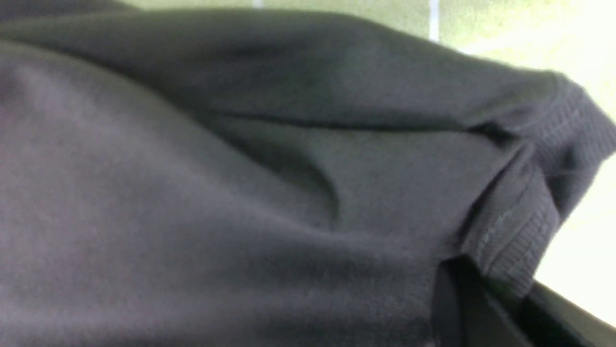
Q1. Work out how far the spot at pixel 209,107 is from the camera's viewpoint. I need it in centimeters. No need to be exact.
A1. approx. 12 cm

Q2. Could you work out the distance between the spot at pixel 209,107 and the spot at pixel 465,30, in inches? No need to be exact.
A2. approx. 3 in

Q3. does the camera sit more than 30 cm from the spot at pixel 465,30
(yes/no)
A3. no

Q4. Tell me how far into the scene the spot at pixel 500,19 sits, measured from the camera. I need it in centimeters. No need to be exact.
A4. approx. 12 cm

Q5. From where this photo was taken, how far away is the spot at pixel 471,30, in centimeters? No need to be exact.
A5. approx. 12 cm

